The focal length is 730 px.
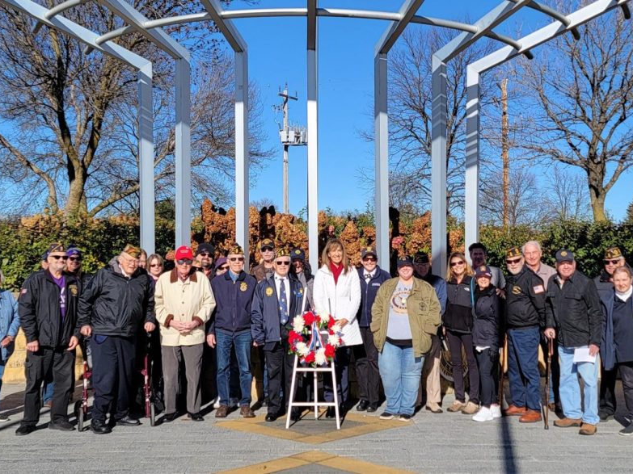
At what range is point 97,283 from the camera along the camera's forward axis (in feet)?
24.5

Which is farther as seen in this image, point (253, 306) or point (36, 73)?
point (36, 73)

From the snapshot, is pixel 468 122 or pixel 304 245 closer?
pixel 468 122

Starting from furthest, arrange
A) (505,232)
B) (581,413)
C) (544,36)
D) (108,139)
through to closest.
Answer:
(108,139), (505,232), (544,36), (581,413)

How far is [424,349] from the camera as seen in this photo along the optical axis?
25.5ft

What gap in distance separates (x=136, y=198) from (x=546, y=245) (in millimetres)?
16209

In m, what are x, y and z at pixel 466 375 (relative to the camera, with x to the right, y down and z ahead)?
(1.82, 1.69, 8.85)

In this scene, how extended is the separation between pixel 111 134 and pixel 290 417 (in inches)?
681

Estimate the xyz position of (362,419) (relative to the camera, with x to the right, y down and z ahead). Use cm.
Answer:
(49, 194, 775)

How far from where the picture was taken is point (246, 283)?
816cm

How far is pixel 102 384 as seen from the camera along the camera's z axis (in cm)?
733

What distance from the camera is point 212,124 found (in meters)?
25.7

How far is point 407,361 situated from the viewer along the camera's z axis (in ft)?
25.9

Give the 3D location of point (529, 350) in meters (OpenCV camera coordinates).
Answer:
(2.23, 1.19, 7.60)

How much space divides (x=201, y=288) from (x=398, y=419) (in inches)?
99.2

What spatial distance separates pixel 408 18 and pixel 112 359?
17.0 ft

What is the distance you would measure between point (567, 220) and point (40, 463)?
9006mm

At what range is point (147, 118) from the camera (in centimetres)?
1030

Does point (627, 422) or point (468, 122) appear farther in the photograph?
point (468, 122)

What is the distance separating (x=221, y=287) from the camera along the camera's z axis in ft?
26.7

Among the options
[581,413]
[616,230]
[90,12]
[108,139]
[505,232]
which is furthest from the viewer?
[108,139]

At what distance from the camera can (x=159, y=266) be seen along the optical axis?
27.6 ft

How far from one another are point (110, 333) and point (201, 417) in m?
1.42
